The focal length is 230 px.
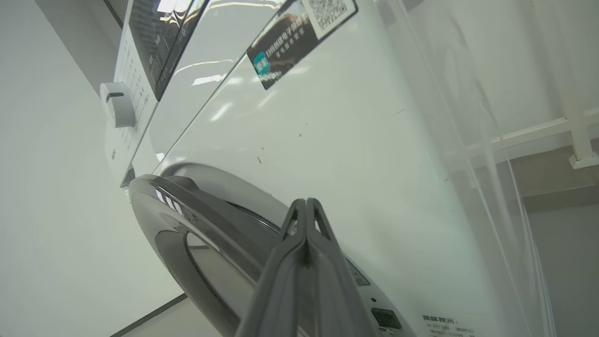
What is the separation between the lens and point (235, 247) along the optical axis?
14.1 cm

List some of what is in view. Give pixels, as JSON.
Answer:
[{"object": "clear sheet", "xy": [468, 140]}]

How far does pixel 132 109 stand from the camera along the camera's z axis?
0.256 metres

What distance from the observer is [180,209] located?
0.537ft
